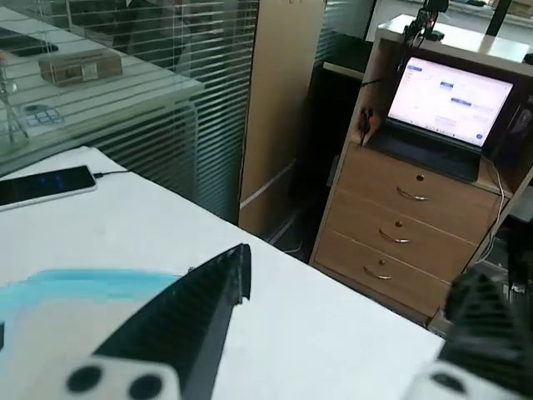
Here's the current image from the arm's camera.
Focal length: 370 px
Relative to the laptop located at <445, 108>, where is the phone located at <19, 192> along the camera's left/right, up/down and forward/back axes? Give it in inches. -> 38.9 left, 11.2 down and 23.6 back
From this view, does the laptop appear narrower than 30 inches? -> Yes
